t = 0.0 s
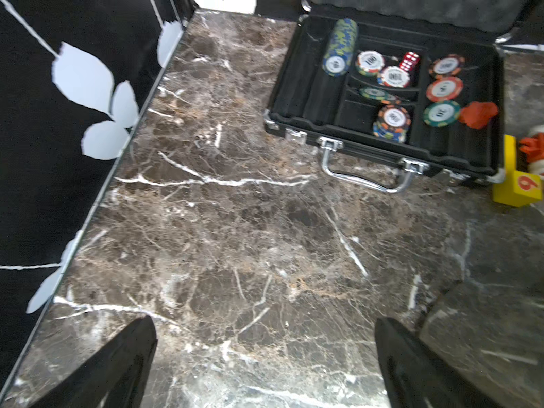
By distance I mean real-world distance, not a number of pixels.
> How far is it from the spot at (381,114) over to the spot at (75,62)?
16.4 inches.
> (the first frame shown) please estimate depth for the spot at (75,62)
11.4 inches.
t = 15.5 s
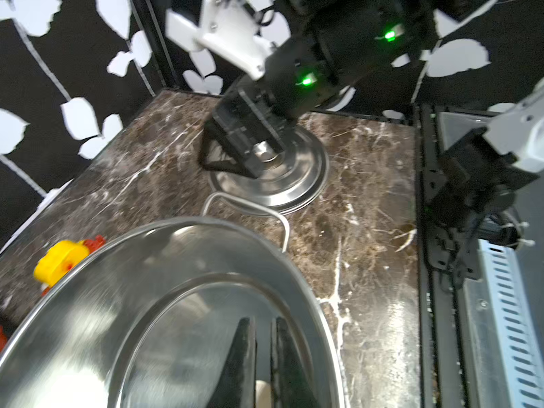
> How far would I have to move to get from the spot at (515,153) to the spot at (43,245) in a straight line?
28.6 inches.
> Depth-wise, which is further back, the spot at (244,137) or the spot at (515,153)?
The spot at (515,153).
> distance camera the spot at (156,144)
21.9 inches.
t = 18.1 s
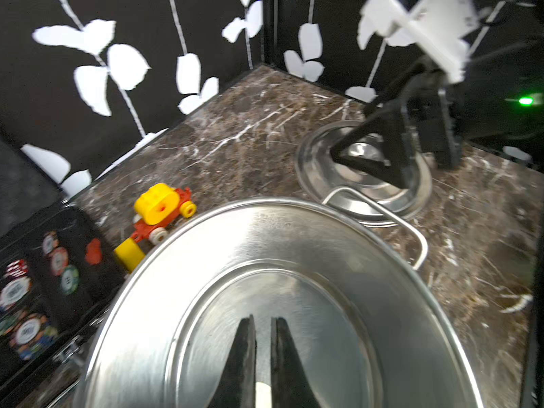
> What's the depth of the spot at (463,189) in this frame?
17.5 inches.
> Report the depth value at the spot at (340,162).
9.3 inches.
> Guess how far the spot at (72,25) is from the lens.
13.5 inches.
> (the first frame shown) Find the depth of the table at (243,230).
11.7 inches.
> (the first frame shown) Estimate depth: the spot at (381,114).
12.3 inches.
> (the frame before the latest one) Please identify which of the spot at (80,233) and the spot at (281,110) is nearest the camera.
The spot at (281,110).
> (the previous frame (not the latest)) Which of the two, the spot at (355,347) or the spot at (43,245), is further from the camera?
The spot at (43,245).
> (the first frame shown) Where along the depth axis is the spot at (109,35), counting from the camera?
12.8 inches.
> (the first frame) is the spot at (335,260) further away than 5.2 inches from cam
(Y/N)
Y.
